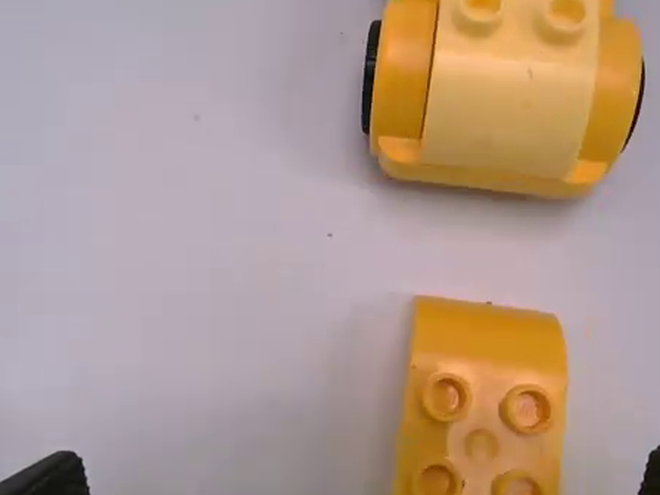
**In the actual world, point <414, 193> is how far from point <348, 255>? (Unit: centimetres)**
2.3

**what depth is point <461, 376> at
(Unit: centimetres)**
11.2

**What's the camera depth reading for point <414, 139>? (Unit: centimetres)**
12.7

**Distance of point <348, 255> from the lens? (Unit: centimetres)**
14.3

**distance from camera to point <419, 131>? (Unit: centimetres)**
12.6

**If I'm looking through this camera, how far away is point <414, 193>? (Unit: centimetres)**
14.6

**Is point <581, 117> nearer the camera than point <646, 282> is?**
Yes

